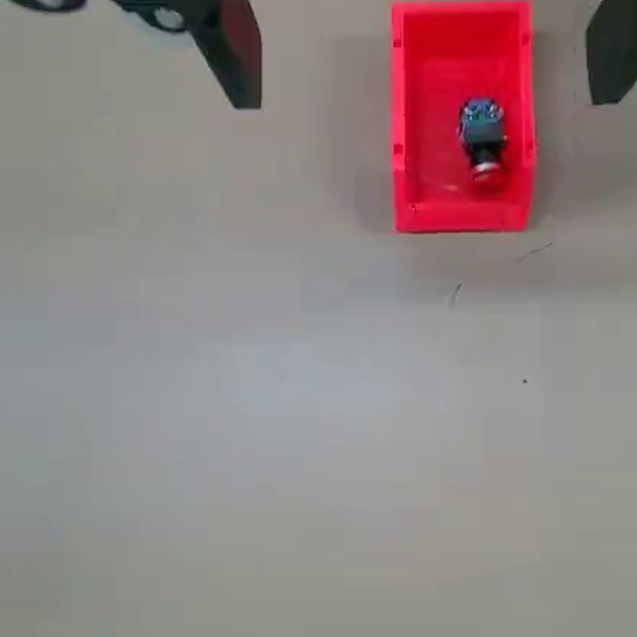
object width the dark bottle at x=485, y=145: 3.5 centimetres
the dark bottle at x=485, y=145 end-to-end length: 7.4 centimetres
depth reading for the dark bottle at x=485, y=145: 47.8 centimetres
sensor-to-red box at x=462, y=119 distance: 48.7 centimetres
